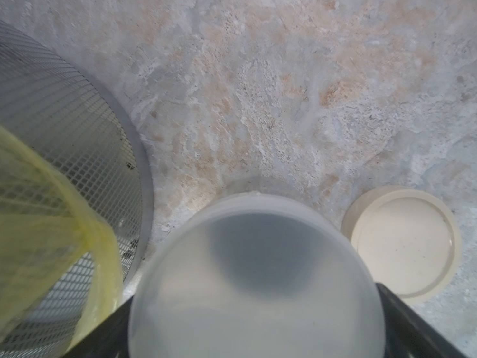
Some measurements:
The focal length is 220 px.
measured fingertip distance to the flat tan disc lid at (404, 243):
12.0 centimeters
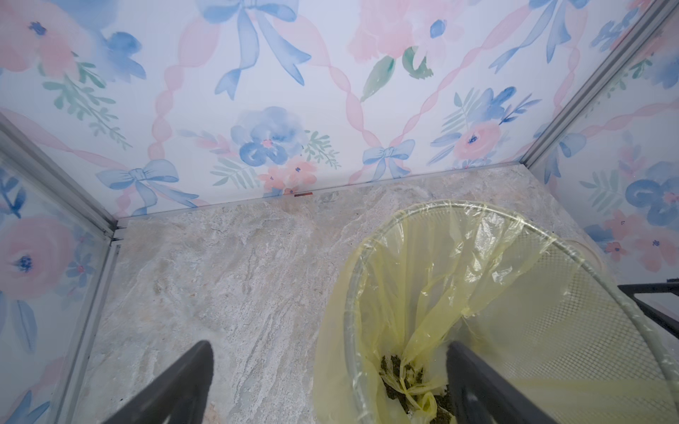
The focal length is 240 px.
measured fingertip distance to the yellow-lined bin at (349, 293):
11.0 centimeters
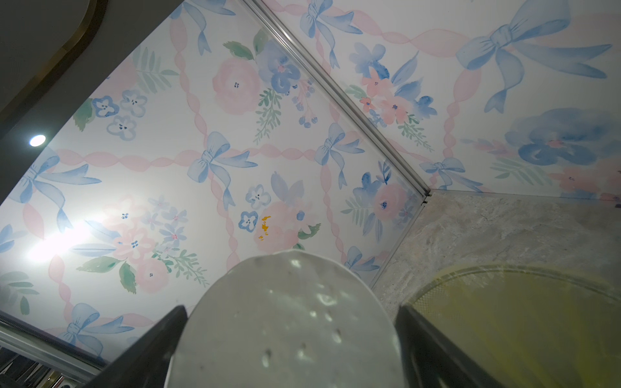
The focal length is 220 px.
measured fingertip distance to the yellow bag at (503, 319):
30.2 centimeters
